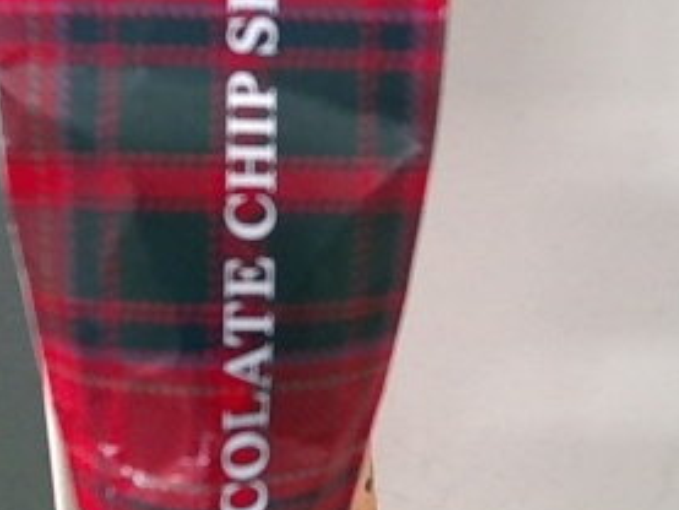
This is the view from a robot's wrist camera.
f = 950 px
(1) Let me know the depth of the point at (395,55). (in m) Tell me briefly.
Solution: In camera coordinates, the point at (395,55) has a depth of 0.07 m.
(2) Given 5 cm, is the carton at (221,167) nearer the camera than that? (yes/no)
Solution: No
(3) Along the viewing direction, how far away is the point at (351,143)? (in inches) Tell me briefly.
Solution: The camera is separated from the point at (351,143) by 3 in.
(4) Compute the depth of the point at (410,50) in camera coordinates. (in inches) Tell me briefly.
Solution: Along the camera's viewing axis, the point at (410,50) is 3 in out.
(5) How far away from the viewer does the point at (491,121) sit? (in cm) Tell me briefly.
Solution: The camera sees the point at (491,121) at a depth of 21 cm.
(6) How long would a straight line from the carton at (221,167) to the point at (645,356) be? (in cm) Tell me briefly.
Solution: The estimated distance from the point at (645,356) to the carton at (221,167) is 17 cm.
